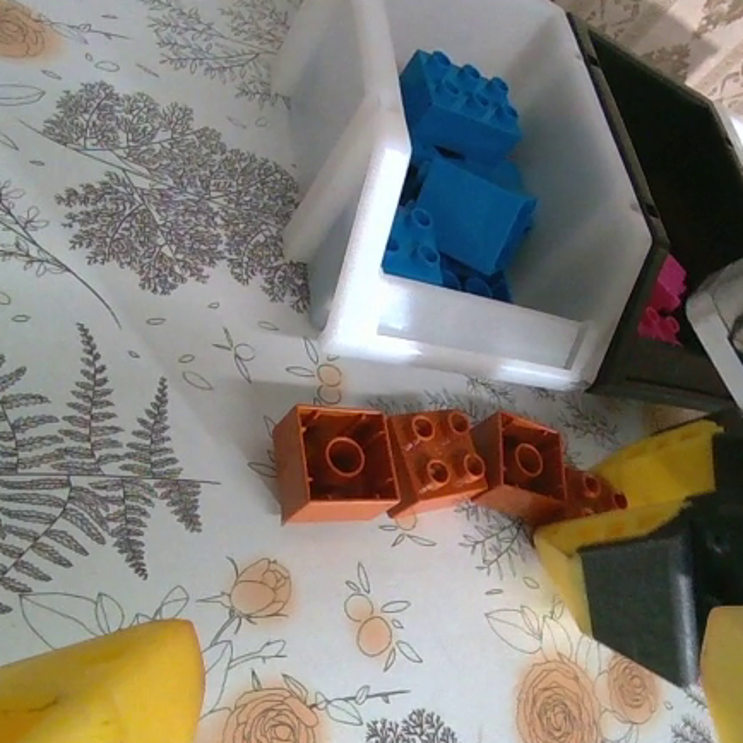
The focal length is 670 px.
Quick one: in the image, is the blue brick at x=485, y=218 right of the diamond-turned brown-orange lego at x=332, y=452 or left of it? right
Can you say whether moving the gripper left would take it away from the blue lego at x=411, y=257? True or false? false
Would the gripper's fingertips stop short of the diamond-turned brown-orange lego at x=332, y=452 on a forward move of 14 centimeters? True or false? false
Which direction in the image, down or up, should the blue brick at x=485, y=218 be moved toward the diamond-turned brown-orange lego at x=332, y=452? down
